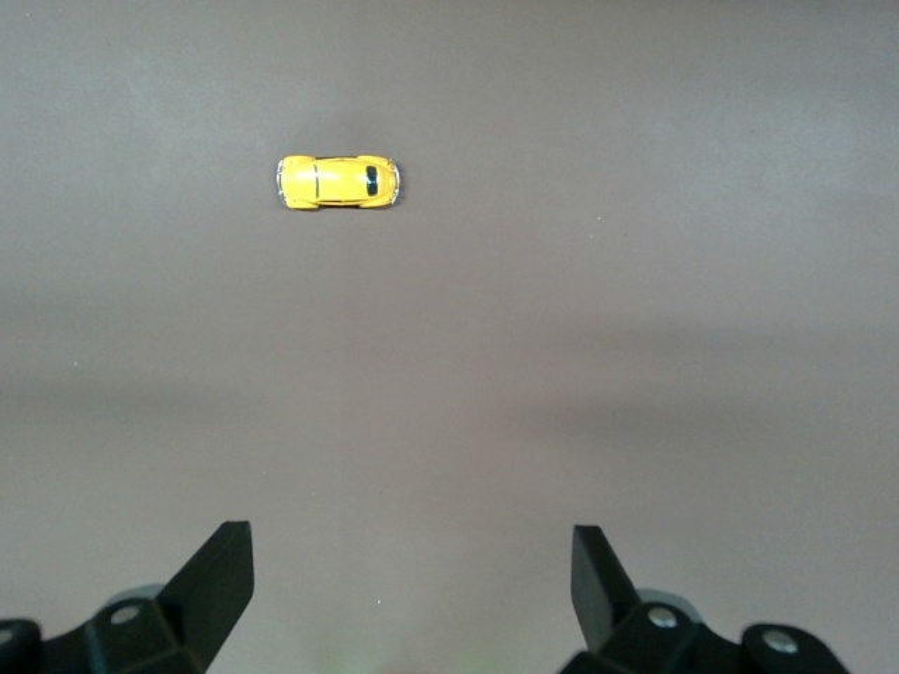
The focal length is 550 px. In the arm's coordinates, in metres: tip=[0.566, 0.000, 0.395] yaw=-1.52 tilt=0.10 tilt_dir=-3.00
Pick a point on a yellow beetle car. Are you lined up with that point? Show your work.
Yellow beetle car: pixel (363, 181)
Going straight down, the gripper lands at: (434, 314)
Error right in the image: about -0.061 m
Error up in the image: about 0.128 m
Image right, in the arm's axes = (cos(yaw), sin(yaw)) = (cos(-1.52), sin(-1.52)) = (0.051, -0.999)
Image up, in the arm's axes = (-sin(yaw), cos(yaw)) = (0.999, 0.051)
Move = error right * image right + error up * image up = -0.061 * (0.051, -0.999) + 0.128 * (0.999, 0.051) = (0.125, 0.067) m
Target = tip + move = (0.566, 0.000) + (0.125, 0.067) = (0.691, 0.067) m
Length of the move = sqrt(0.125^2 + 0.067^2) = 0.142 m
Lined up (within 0.02 m)? 0.142 >= 0.02, so no
